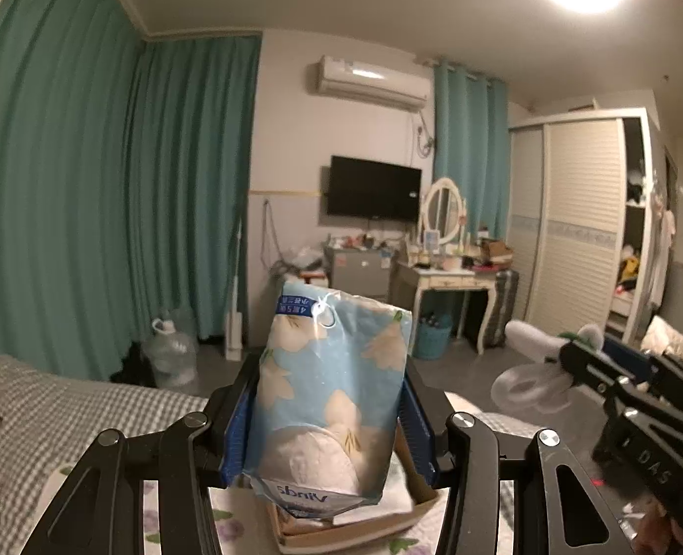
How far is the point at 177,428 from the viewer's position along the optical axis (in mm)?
65

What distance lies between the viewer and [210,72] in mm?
1685

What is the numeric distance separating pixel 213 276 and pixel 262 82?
147.9cm

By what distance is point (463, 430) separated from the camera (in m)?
0.069

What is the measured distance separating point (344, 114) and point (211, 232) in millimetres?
1302

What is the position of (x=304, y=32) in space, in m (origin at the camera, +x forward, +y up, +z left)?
(1.792, 1.915, 0.257)

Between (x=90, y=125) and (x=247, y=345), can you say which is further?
(x=247, y=345)

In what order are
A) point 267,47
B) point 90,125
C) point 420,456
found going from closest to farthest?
1. point 420,456
2. point 90,125
3. point 267,47

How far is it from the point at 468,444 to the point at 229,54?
2.511 m

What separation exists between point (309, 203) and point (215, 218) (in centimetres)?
67.9

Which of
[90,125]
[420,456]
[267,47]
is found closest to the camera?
[420,456]

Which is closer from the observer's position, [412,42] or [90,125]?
[90,125]

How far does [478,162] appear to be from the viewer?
2319 millimetres

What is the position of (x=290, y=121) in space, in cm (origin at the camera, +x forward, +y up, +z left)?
(195.0, 111.3, 35.0)

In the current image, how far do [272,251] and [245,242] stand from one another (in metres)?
0.206

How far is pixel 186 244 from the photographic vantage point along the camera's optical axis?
6.504 feet

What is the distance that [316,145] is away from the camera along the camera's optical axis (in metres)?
2.031

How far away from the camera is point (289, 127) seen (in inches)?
77.07

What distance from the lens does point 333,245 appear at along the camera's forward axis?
1.962 m

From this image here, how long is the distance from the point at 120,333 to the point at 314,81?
2.252 m

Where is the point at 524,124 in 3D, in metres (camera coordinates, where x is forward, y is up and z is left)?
(2.099, 1.363, -1.645)

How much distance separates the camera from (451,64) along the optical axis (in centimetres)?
207.6

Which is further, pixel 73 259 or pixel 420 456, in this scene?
pixel 73 259
